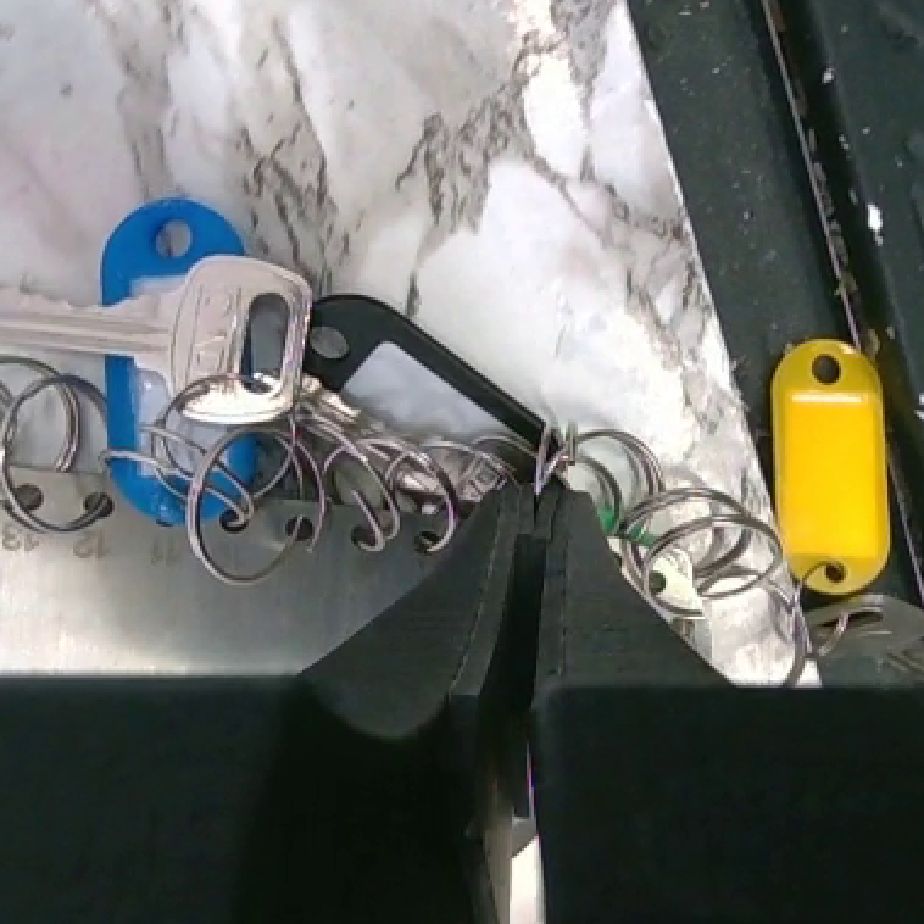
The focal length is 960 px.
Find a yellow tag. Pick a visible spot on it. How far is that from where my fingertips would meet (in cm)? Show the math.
Where the fingertips would meet: pixel (540, 515), depth ≈ 14.9 cm
Yellow tag: pixel (830, 469), depth ≈ 17.9 cm
Ahead = object depth - fingertip depth = 17.9 - 14.9 = 3.0 cm
Right of the fingertips ≈ 5.3 cm
Down from the fingertips ≈ -0.5 cm
Distance = √(ahead² + right² + down²) = √(3.0² + 5.3² + (-0.5)²) = 6.1 cm
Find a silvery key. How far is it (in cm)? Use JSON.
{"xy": [186, 323], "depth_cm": 13.8}
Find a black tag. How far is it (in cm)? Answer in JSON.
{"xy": [405, 371], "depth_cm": 15.5}
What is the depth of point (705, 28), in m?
0.167
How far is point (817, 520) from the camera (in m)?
0.179
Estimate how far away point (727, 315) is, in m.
0.178
